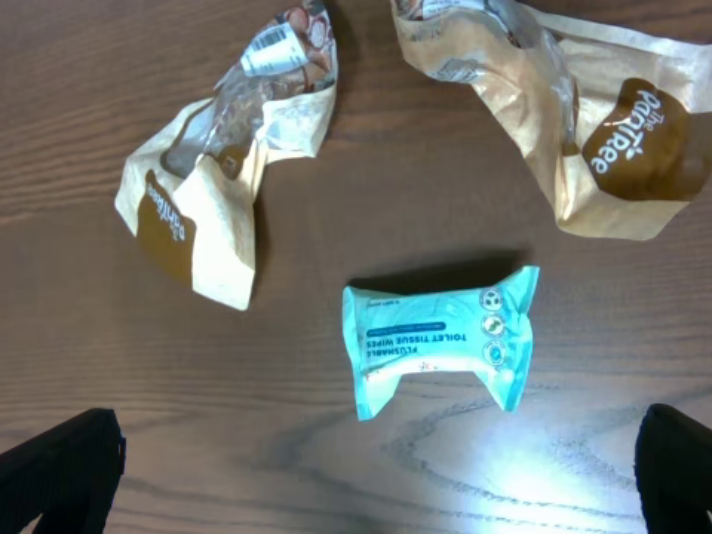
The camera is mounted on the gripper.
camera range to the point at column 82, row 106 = 40cm
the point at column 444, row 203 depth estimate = 32cm
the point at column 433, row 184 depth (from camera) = 32cm
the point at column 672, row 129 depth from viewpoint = 26cm
